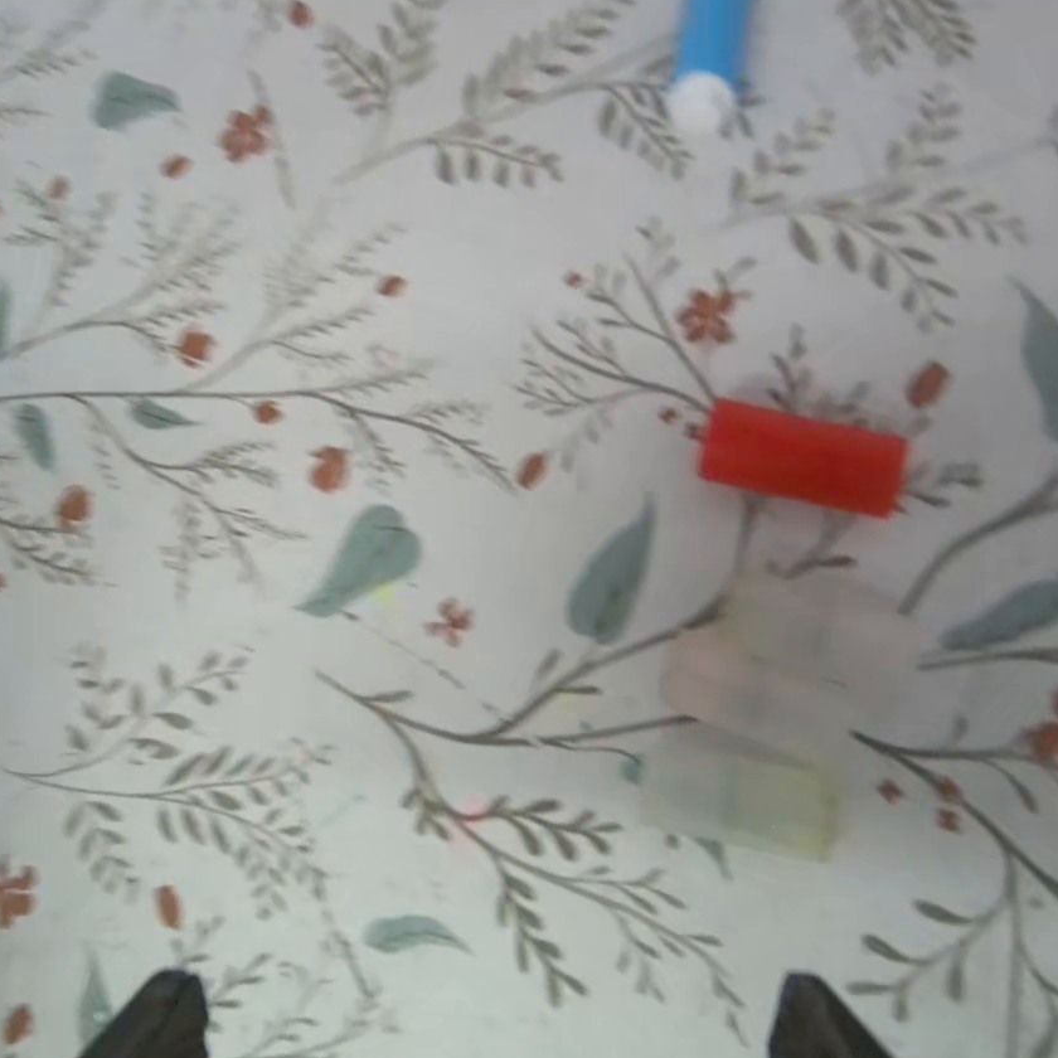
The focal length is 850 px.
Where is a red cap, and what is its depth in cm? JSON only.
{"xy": [828, 464], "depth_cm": 16.4}
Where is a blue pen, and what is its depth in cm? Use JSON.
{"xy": [702, 97], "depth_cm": 19.0}
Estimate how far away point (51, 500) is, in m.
0.236
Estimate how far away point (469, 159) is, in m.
0.218
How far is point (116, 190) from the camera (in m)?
0.252
